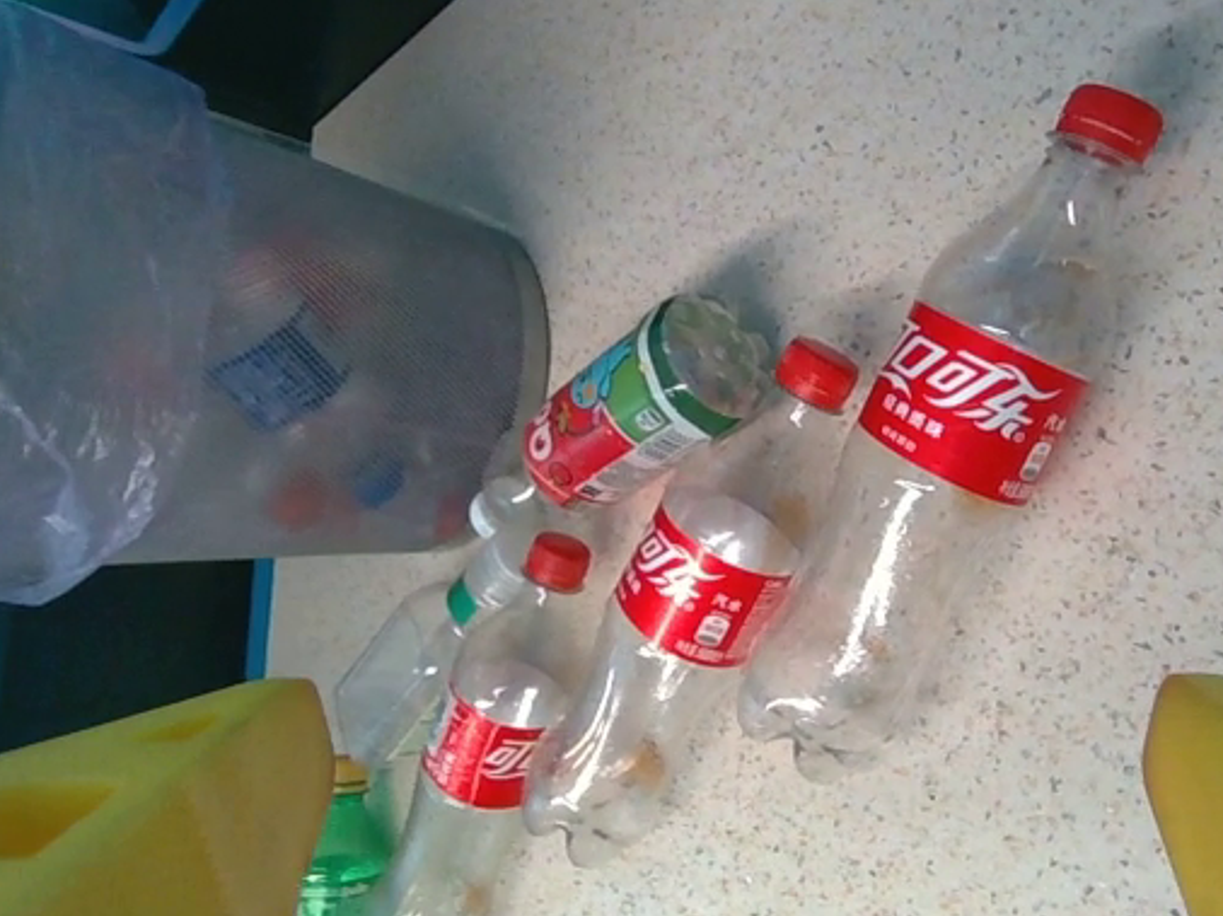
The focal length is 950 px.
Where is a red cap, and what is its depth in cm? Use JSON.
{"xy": [1108, 117], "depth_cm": 28.4}
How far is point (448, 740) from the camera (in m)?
0.45
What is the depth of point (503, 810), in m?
0.47
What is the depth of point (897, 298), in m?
0.38
